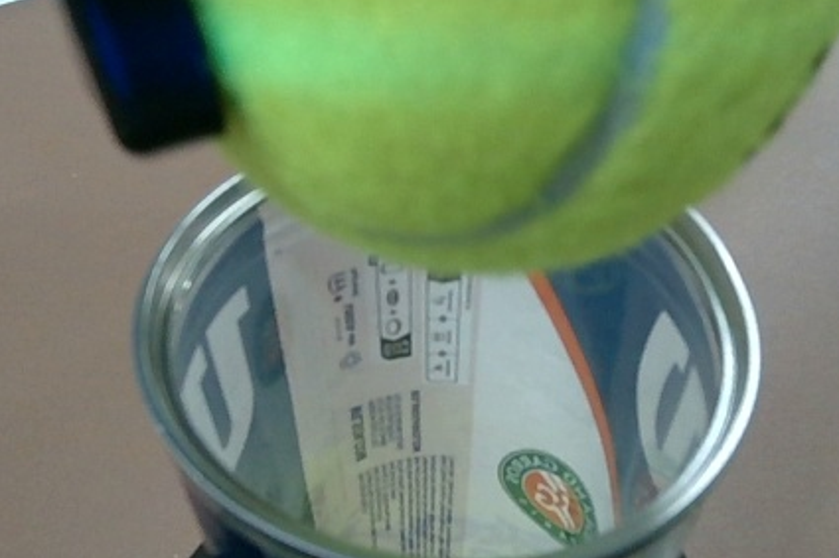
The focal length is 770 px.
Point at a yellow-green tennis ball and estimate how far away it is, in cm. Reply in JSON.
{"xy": [504, 30], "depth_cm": 6.3}
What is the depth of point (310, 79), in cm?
6.7
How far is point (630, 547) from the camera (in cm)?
8.9
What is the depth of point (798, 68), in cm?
7.2
